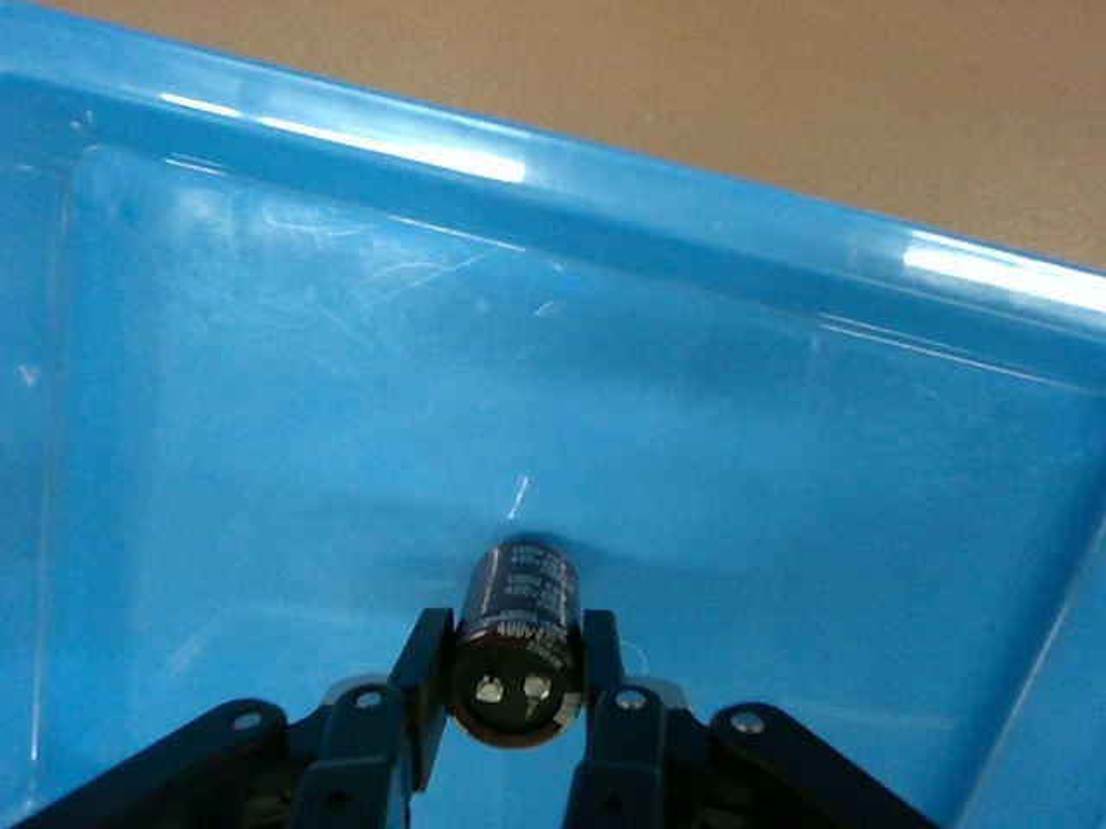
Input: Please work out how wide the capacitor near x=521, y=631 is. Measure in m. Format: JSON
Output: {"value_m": 0.026}
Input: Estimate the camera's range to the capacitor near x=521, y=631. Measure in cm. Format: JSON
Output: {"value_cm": 13.5}
